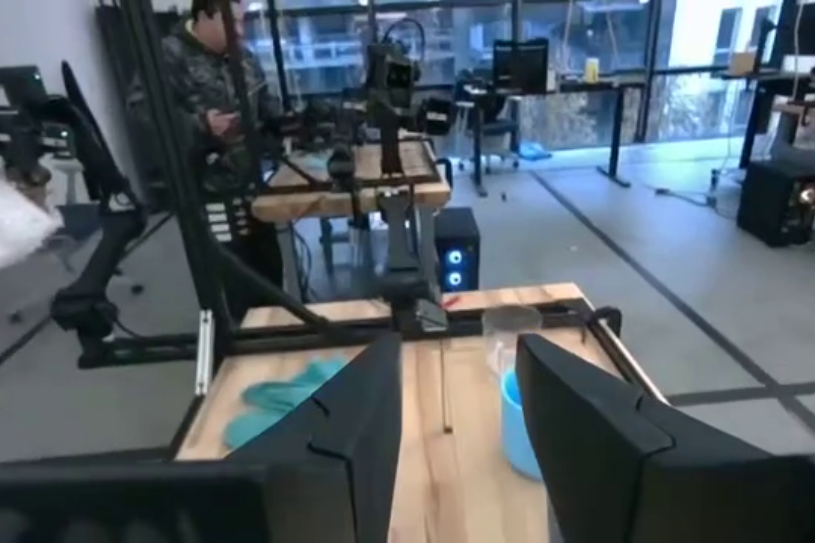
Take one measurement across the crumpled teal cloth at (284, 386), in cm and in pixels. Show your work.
Physical span ≈ 18.7 cm
Edge pixels: (224, 432), (322, 359)
Span in the image = sqrt((322 - 224)^2 + (432 - 359)^2) = 122 px
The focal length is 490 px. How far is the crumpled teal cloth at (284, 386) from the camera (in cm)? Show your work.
Depth = focal length * physical span / span in the image = 490 * 18.7 / 122 = 75.1 cm
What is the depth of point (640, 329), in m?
2.504
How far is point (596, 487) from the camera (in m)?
0.074
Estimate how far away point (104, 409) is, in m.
2.109
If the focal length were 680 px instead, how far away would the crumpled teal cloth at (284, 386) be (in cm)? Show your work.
Depth = focal length * physical span / span in the image = 680 * 18.7 / 122 = 104.2 cm
